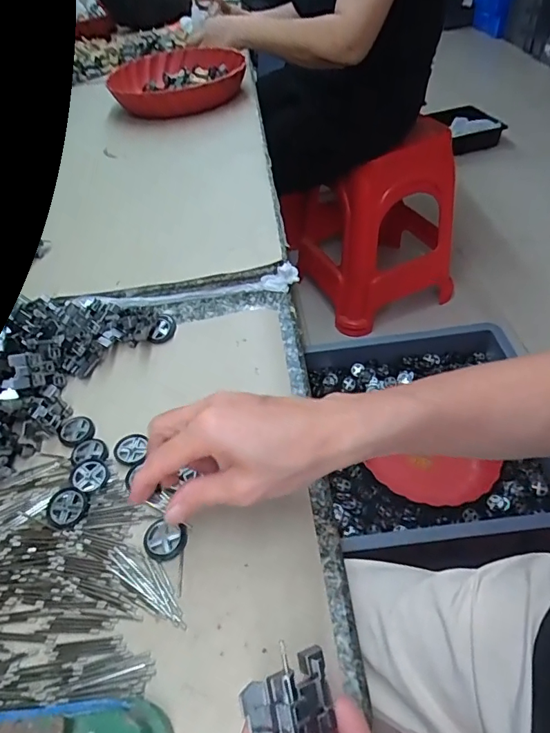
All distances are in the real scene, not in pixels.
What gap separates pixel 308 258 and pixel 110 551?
1.269 m

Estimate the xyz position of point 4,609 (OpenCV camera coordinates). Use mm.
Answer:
(-169, 152, 296)

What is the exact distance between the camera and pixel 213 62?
865mm

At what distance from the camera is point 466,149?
6.449 ft

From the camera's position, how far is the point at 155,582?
0.300 meters

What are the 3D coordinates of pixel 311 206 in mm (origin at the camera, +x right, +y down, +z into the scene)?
(108, -476, 1409)

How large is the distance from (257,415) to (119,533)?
0.452 ft

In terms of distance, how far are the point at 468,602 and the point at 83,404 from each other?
1.272 feet

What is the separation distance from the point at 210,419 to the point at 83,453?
0.150 m

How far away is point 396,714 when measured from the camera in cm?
44.3

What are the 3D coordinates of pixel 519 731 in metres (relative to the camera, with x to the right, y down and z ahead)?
(0.188, 0.280, 0.364)

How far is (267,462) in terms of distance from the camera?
0.266 metres

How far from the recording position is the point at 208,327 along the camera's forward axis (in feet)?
1.500

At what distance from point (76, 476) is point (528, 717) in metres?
0.389

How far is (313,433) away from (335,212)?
1.267 meters

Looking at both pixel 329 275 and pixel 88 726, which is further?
pixel 329 275

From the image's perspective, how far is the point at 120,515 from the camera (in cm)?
33.2

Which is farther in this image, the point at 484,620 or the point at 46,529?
the point at 484,620

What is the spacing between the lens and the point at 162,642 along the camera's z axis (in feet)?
0.914

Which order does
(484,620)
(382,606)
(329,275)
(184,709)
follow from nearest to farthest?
(184,709) < (484,620) < (382,606) < (329,275)

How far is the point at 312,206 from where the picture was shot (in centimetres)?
141.0

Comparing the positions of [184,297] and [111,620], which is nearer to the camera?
[111,620]

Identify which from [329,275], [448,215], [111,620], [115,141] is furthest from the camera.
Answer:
[329,275]
